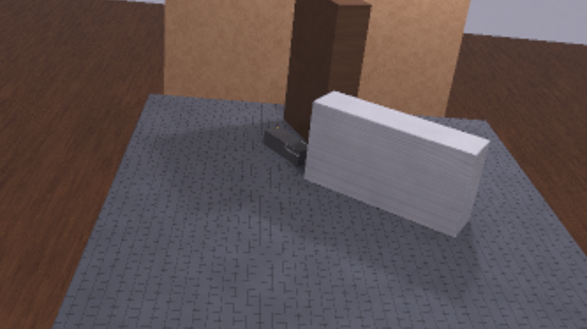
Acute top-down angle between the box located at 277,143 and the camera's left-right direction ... 51 deg
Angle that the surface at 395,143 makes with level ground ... 90 deg
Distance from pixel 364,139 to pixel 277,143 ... 19.3 cm
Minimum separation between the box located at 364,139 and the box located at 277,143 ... 1.9 cm
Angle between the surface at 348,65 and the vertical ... 0 deg
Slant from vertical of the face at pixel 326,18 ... 0 deg
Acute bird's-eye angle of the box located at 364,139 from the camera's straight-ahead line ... 60 deg
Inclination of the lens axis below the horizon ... 27 deg
